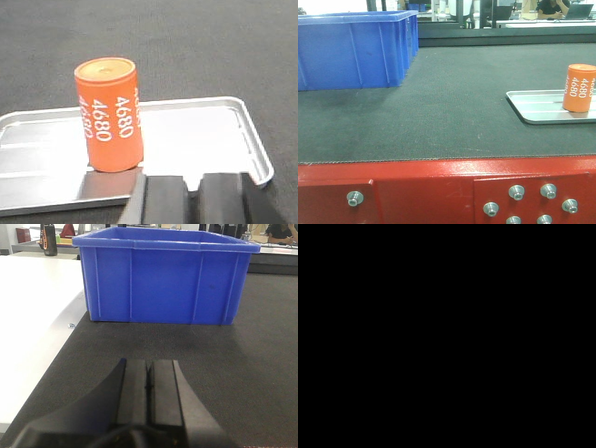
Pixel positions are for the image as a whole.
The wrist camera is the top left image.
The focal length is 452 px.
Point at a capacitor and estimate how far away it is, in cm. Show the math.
Position in the image: (108, 115)
Opposite edges: (103, 57), (120, 170)
Apparent size = sqrt((120 - 103)^2 + (170 - 57)^2) = 114 px
Actual size: about 9.1 cm
Depth = focal length * actual size / apparent size = 452 * 9.1 / 114 = 36.1 cm
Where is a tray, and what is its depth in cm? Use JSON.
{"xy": [34, 168], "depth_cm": 36.5}
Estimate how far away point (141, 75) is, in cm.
54.1
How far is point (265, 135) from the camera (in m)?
0.408
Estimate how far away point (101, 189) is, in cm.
33.7
